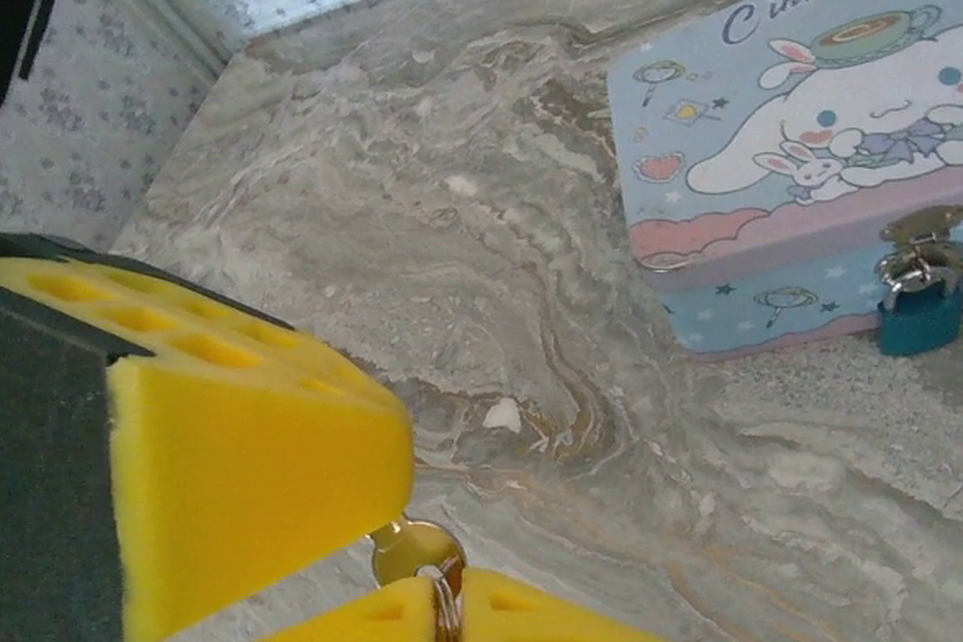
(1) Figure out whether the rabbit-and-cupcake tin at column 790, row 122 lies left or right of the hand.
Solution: right
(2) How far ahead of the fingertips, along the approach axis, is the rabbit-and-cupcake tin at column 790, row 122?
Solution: 6.8in
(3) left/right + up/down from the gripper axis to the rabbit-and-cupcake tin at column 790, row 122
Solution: 4.9in to the right, 2.1in up
